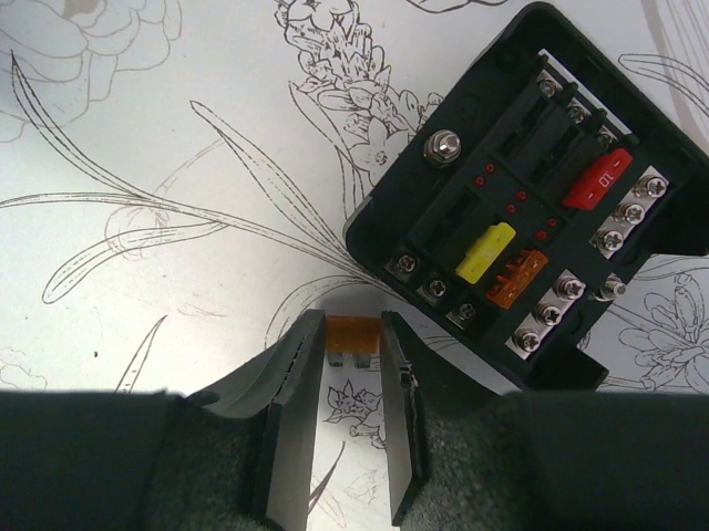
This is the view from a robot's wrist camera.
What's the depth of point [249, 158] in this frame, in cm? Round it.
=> 14 centimetres from the camera.
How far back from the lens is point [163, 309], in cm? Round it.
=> It's about 15 centimetres away.
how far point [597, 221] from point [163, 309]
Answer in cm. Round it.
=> Roughly 14 centimetres.
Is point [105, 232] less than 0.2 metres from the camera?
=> yep
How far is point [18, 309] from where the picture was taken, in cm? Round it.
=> About 14 centimetres.
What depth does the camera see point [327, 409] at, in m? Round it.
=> Approximately 0.16 metres.
